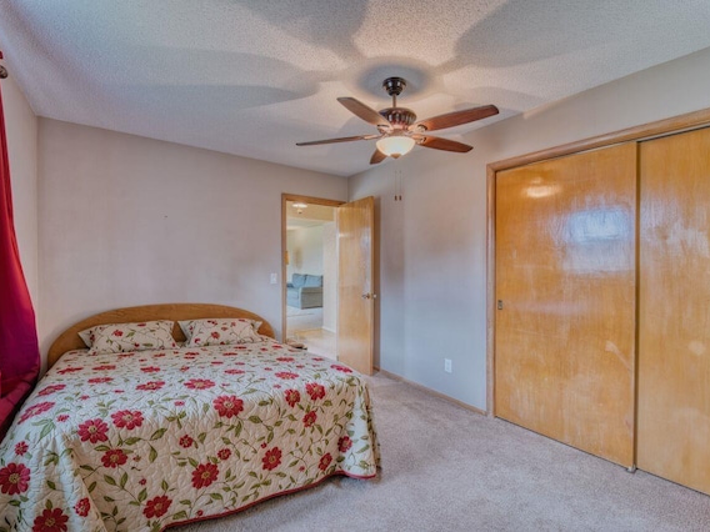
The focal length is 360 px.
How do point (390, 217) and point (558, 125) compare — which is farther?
point (390, 217)

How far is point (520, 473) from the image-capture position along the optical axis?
84.4 inches

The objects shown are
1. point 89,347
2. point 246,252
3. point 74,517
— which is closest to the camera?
point 74,517

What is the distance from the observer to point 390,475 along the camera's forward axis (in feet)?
7.05

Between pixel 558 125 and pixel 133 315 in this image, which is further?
pixel 133 315

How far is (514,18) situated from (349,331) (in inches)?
137

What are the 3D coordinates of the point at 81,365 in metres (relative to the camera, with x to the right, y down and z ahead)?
(-1.82, 0.66, 2.45)

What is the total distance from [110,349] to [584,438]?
3.49 meters

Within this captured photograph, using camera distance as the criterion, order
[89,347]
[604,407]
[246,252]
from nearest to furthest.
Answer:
[604,407], [89,347], [246,252]

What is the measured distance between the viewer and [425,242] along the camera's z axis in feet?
11.5

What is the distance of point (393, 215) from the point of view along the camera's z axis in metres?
3.93

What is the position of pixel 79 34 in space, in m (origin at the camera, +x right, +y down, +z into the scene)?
(-1.37, -1.16, 1.83)

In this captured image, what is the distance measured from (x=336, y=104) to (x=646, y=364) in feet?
8.59

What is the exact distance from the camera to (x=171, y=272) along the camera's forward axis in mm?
3412

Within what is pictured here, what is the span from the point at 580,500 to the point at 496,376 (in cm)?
106

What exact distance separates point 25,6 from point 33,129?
148 cm

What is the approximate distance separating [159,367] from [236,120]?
191 centimetres

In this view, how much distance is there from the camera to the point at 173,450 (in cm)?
170

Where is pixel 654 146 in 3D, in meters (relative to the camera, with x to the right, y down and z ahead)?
(1.79, -0.71, 2.07)

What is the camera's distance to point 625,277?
217 cm

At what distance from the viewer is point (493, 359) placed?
2904 millimetres

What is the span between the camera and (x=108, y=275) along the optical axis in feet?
10.3
